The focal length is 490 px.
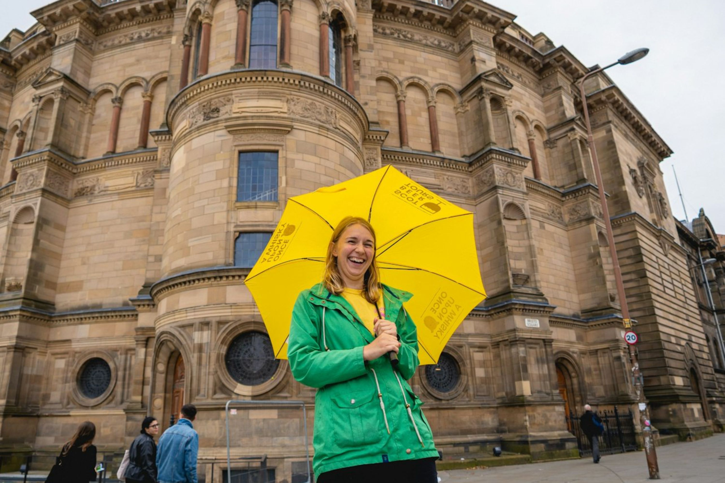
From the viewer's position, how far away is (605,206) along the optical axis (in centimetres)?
1612

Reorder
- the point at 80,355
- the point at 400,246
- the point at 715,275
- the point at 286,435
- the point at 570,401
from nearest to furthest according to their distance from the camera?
the point at 400,246 → the point at 286,435 → the point at 80,355 → the point at 570,401 → the point at 715,275

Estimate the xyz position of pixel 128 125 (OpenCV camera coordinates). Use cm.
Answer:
(-1141, -563, 2381)

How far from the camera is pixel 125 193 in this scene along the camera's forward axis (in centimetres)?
2200

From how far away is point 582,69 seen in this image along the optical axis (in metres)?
31.4

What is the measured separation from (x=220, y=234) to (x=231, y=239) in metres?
0.42

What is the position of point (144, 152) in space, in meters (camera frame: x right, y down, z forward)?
(-9.87, -4.01, 22.16)

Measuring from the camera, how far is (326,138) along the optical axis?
17594mm

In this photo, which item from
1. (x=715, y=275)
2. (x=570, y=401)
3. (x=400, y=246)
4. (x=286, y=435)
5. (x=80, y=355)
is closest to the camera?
(x=400, y=246)

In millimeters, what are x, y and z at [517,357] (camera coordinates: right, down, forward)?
(6389, 4783, 20188)

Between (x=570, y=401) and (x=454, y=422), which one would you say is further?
(x=570, y=401)

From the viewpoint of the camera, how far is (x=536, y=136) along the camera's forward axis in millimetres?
28562

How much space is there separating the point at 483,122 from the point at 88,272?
1952cm

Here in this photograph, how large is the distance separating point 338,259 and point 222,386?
12344 millimetres

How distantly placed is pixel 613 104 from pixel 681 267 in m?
13.5

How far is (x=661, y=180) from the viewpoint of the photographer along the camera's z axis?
1571 inches

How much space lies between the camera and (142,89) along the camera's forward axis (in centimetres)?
2412

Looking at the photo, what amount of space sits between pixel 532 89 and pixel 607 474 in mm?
22463

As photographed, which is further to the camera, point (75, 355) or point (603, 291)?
point (603, 291)

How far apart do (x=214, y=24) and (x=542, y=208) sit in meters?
18.4

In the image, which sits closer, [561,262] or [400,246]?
[400,246]

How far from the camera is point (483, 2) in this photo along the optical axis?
2612cm

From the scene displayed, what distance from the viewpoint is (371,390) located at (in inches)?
103
